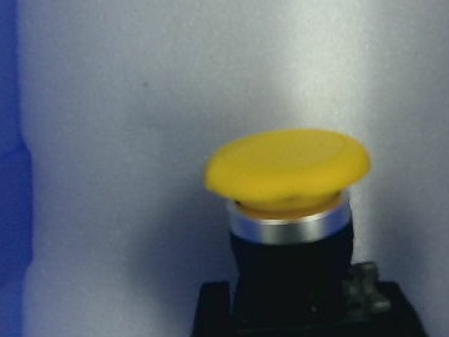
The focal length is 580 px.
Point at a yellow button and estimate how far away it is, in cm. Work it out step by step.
Location: (275, 171)
Edges: (204, 177), (368, 164)
Apparent size = √((368 − 204)² + (177 − 164)²) = 165 px
Real size ≈ 4.0 cm
Distance from the camera = focal length × real size ÷ apparent size = 580 × 4.0 ÷ 165 = 14.1 cm
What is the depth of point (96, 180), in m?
0.162
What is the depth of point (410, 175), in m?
0.161
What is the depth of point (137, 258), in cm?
16.4
